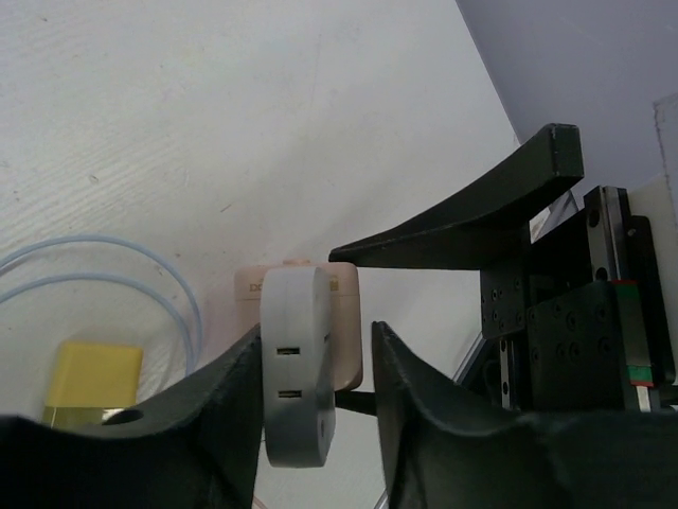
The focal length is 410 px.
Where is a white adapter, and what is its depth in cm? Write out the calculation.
Pixel: (295, 292)
Edge pixels: (293, 266), (301, 466)
Span in pixels = √((301 - 293)² + (466 - 266)²) = 200 px
True span ≈ 6.3 cm
Depth = focal length × true span / span in pixels = 410 × 6.3 / 200 = 12.9 cm
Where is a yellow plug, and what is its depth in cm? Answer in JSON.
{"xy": [95, 379], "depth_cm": 21.4}
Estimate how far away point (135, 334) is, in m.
0.250
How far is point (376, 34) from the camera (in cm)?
40.2
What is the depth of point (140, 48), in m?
0.266
